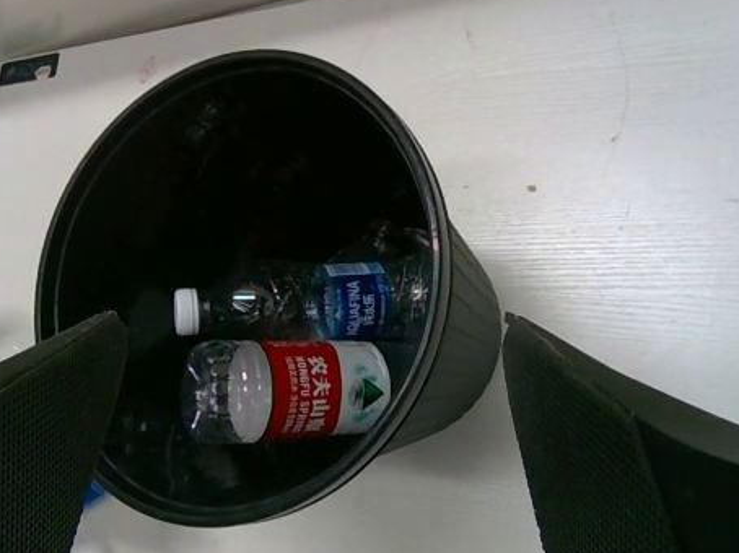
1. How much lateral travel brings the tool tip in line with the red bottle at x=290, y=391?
Left: 0.9 inches
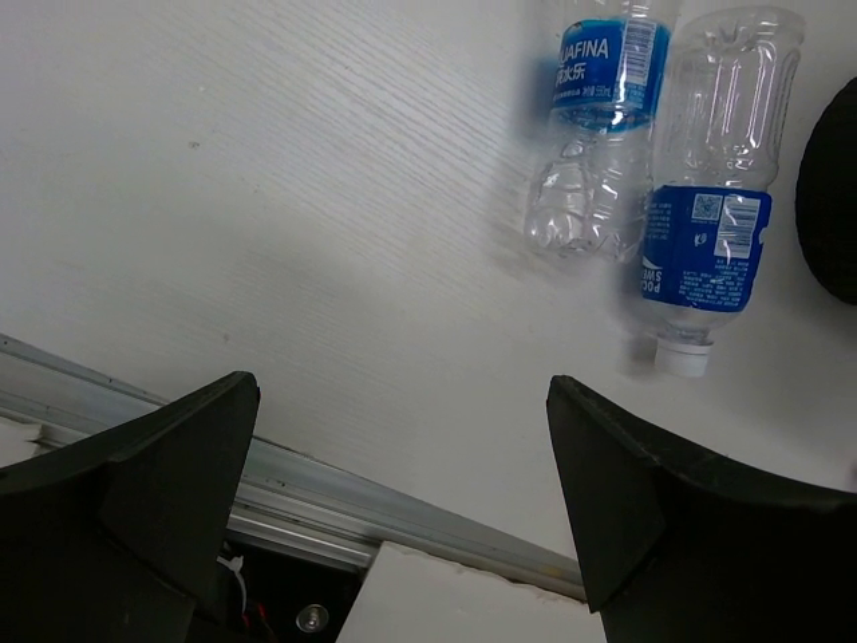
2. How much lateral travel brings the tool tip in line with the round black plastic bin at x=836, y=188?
Right: 10.9 inches
